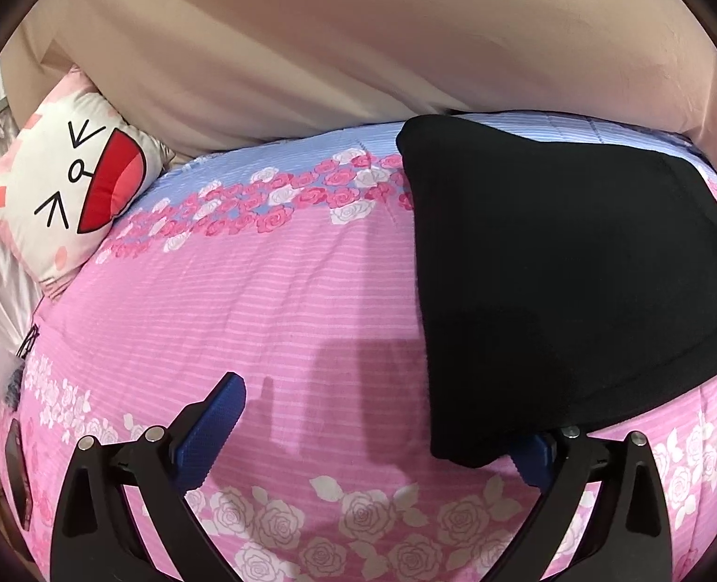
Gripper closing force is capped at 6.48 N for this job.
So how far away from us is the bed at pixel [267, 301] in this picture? Roughly 18.6 cm.
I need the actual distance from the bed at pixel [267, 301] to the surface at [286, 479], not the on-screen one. Estimated: 11.4 cm.
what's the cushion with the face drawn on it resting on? the pink floral sheet
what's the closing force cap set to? 6.48 N
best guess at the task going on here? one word folding
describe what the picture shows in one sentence A gripper with two dark fingers is at a piece of black fabric lying on a pink floral sheet, with a smiley-face cushion at the left and beige fabric along the back.
